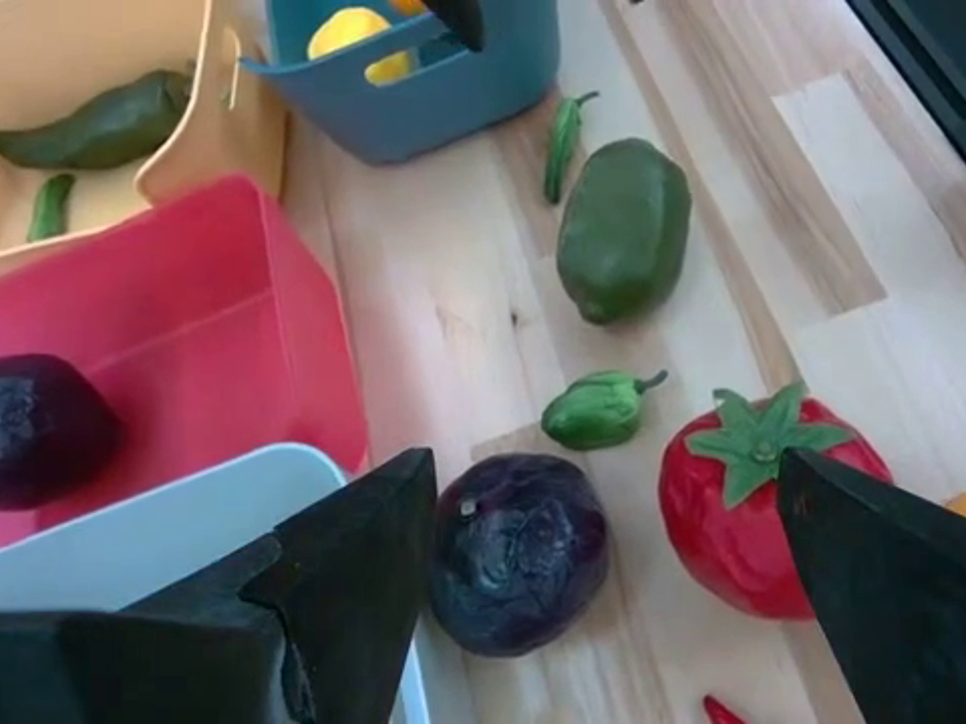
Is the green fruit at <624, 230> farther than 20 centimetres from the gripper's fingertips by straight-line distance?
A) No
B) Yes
A) No

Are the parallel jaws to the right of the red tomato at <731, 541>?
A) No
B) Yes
A) No

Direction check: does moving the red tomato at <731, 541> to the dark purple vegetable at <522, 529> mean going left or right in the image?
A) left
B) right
A) left

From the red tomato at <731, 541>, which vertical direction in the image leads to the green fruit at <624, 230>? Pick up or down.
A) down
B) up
B) up

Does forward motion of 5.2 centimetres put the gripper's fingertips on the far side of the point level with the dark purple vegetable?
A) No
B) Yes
A) No

